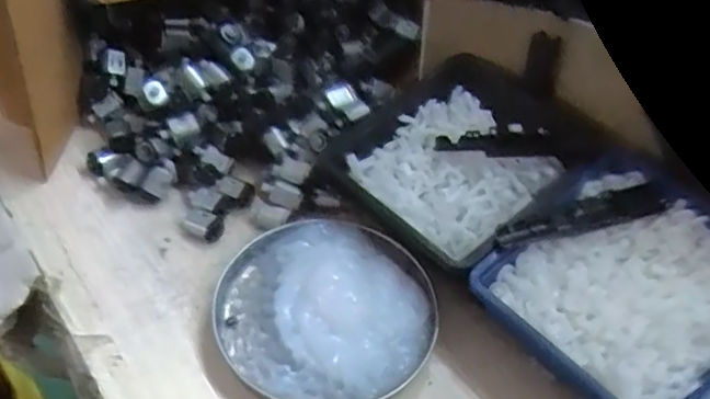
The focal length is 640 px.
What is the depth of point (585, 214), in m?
0.413
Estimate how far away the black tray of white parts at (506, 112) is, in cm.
47.9
